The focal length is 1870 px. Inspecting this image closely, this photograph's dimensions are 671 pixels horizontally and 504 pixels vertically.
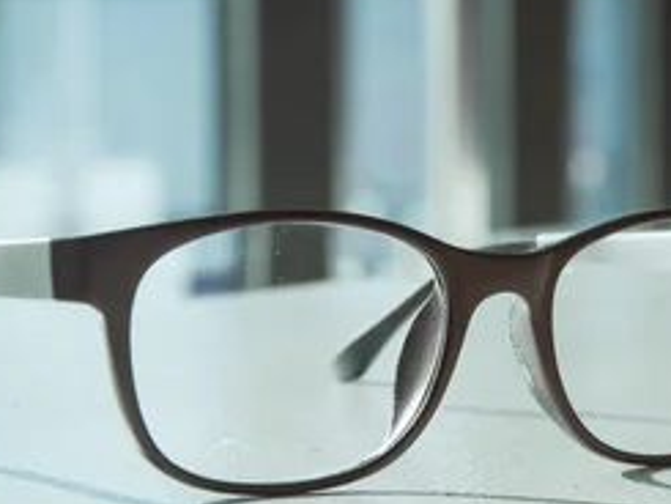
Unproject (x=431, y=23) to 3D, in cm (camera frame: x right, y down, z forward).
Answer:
(8, -19, 152)

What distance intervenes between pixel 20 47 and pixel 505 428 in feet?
20.6

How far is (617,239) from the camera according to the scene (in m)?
0.52

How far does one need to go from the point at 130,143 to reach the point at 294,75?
396 cm

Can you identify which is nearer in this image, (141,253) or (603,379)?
(141,253)

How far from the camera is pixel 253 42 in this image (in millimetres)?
1606

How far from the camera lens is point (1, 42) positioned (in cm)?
674

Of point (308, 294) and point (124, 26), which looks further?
point (124, 26)

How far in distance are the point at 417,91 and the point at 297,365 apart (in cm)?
86

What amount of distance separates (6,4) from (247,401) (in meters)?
6.50

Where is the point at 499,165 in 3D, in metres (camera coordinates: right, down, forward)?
(0.20, -0.11, 2.32)

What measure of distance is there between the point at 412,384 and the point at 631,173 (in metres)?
2.50

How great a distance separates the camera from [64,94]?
6075 millimetres

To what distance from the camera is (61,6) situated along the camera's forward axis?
22.4 ft

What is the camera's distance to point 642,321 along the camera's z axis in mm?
934

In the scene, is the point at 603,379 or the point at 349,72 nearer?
the point at 603,379

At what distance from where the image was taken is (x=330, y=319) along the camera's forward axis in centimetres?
92

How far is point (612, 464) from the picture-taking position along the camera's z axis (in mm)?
488

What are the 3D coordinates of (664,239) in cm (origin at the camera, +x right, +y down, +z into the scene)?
(10, 0, 54)

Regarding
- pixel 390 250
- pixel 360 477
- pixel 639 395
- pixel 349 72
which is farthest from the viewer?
pixel 349 72

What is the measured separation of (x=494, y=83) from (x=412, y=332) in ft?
5.98

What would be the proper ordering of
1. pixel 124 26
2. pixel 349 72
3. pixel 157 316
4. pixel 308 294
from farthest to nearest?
pixel 124 26 → pixel 349 72 → pixel 308 294 → pixel 157 316

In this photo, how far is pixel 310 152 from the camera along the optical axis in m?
1.63
